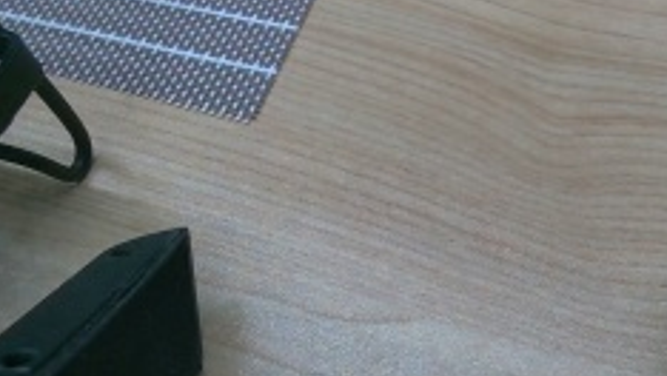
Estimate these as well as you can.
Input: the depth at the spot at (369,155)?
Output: ~11.9 centimetres
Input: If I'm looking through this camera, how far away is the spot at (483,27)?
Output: ~13.3 centimetres
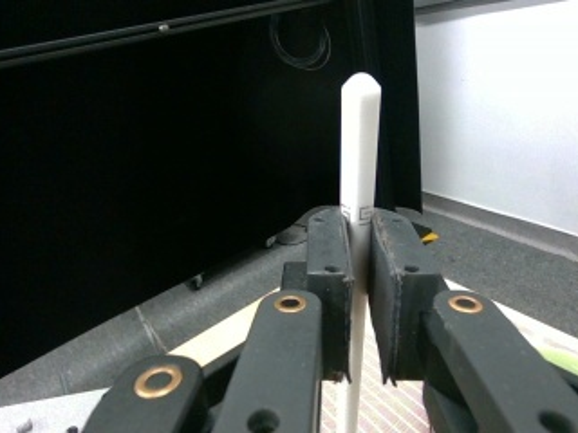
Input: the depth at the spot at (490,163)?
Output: ~156.3 centimetres
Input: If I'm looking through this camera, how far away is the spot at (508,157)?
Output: ~148.2 centimetres
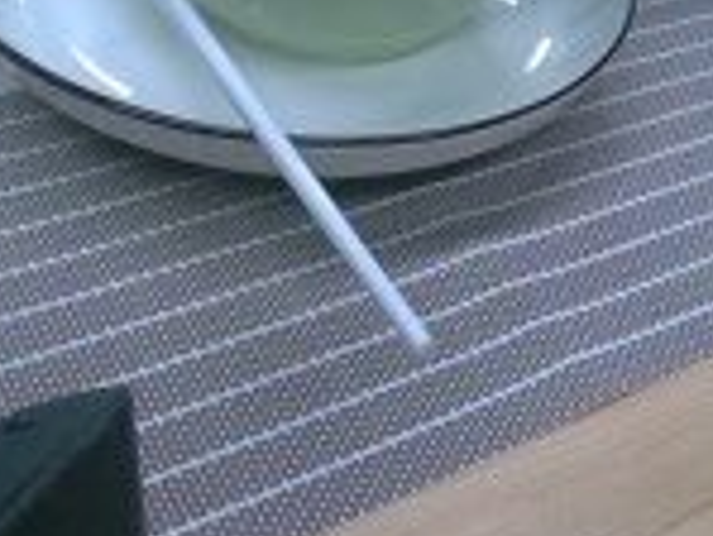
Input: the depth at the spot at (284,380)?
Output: ~21.8 centimetres
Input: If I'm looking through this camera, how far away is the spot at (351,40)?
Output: ~27.0 centimetres
